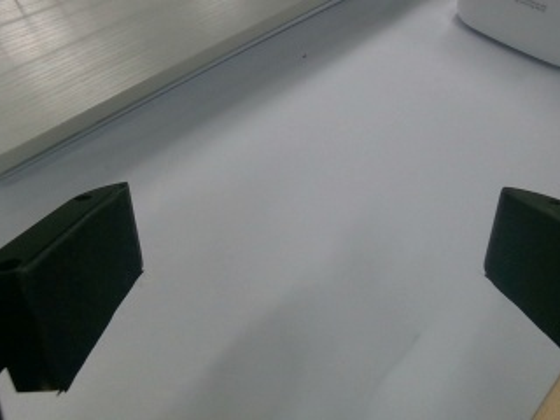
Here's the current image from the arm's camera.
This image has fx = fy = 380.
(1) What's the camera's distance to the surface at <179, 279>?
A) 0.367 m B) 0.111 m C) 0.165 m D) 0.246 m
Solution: C
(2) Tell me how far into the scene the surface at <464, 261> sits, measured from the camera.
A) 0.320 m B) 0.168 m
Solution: B
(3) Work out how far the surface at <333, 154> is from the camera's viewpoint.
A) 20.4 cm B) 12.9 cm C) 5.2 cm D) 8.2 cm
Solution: A
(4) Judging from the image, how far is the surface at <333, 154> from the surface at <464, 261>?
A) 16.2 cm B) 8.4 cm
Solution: B
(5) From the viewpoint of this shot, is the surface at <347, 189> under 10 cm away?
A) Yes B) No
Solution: B
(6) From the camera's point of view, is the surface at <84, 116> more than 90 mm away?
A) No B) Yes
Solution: B
